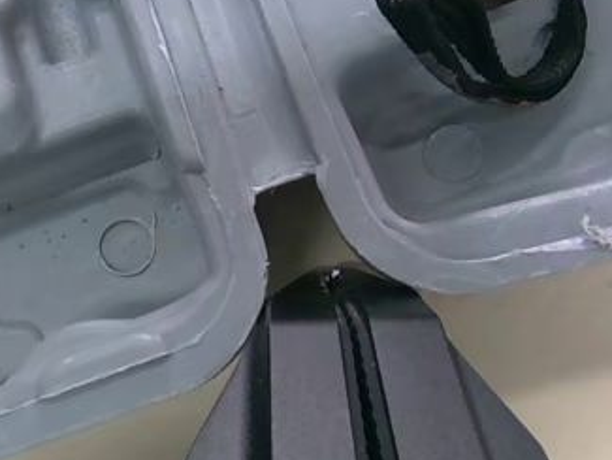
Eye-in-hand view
[request] Tell me how far it is between the surface at <260, 89> and the surface at <390, 325>.
1. 1.1 cm 2. 0.7 cm 3. 1.9 cm 4. 3.2 cm
[reply] 4
[request] If I'm looking through this camera, how far away is the surface at <70, 359>?
1. 8.2 cm 2. 5.7 cm
[reply] 1
[request] Can you estimate how far the surface at <321, 131> is from the surface at <70, 359>?
1. 7.5 cm 2. 3.9 cm
[reply] 2
[request] Identify the one closer to the camera: the surface at <390, 325> or the surface at <64, 300>.
1. the surface at <64, 300> 2. the surface at <390, 325>
[reply] 2
